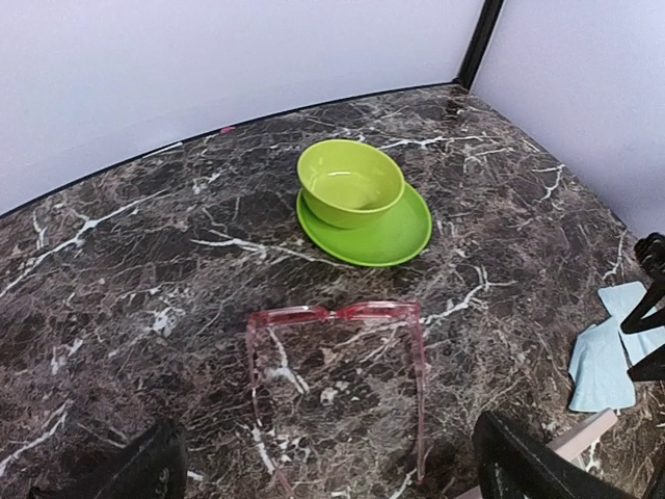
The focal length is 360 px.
> Farther one, point (227,263) or point (308,139)?
Point (308,139)
> Depth estimate for point (255,149), please.
Around 458 mm
> Point (24,378) closer than point (628,181)? (Y/N)
Y
> For point (84,146) and point (404,445), which is farther from the camera?
Point (84,146)
> Can you measure point (227,263) to point (84,146)?
Around 267 mm
